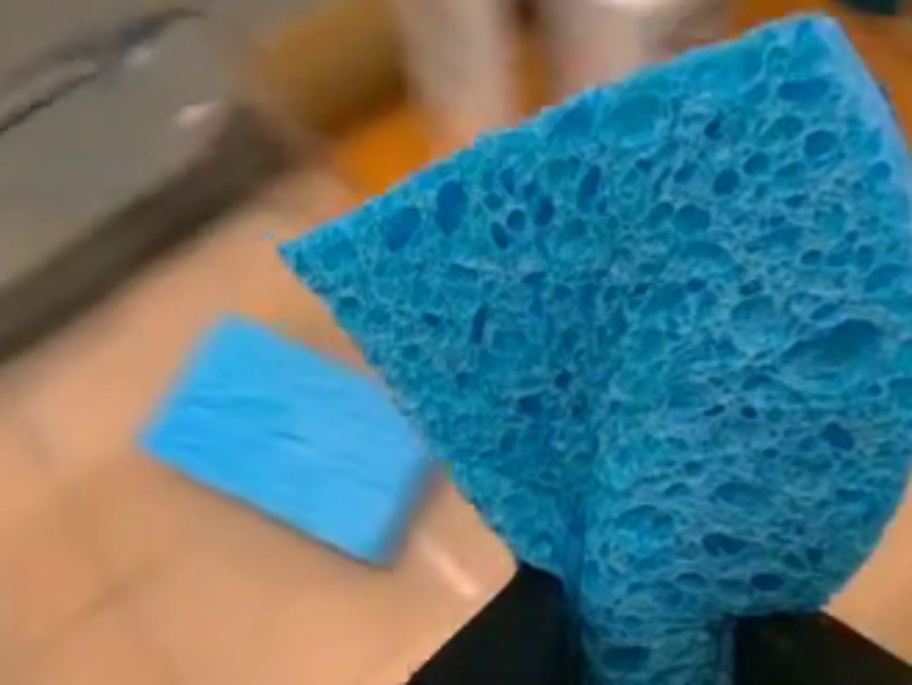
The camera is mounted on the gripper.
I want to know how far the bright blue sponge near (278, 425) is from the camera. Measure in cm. 34.4
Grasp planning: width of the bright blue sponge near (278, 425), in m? 0.062
